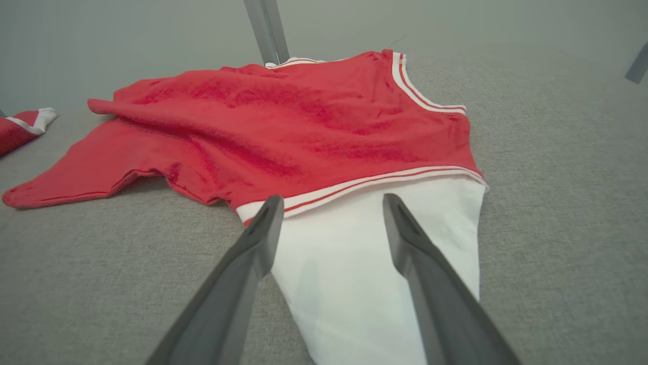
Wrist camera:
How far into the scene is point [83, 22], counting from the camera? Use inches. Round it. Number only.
23
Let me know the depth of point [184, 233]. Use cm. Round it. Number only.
17
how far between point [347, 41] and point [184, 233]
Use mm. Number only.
599
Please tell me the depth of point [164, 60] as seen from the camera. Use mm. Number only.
640
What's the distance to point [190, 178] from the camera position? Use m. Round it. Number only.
0.20
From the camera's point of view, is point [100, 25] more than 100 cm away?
No
